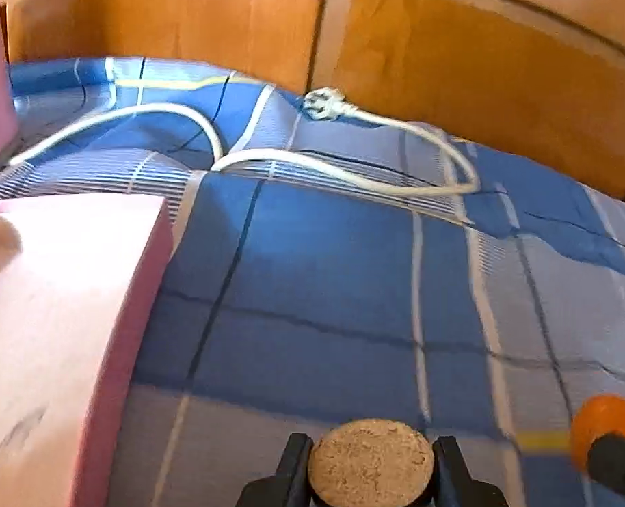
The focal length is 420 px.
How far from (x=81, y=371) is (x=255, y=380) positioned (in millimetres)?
73

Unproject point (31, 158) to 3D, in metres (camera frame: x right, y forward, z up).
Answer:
(-0.229, 0.281, 0.088)

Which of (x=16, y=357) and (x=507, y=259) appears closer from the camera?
(x=16, y=357)

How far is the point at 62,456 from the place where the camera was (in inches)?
4.63

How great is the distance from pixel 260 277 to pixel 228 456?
0.313ft

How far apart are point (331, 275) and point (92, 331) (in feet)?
0.39

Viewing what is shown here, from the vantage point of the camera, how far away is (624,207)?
1.220 ft

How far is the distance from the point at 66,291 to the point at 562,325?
268mm

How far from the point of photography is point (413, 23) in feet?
1.14

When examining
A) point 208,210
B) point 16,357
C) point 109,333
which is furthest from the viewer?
point 208,210

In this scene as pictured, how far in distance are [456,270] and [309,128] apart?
7.62 inches

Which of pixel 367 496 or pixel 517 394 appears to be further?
pixel 517 394

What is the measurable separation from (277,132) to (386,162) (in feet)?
0.30

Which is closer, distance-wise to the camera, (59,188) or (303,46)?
(59,188)

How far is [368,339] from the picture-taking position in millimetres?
188

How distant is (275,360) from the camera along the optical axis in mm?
172

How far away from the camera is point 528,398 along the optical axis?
0.556 feet

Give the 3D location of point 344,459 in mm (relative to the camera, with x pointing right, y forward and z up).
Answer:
(7, 97, -52)

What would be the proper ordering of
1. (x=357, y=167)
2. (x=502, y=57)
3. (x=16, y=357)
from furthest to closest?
(x=502, y=57) → (x=357, y=167) → (x=16, y=357)

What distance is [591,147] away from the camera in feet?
1.27

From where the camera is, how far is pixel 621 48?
1.024ft

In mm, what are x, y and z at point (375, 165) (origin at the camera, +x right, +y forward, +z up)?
(45, 302, 66)

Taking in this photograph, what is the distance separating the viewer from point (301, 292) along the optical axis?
0.20 m
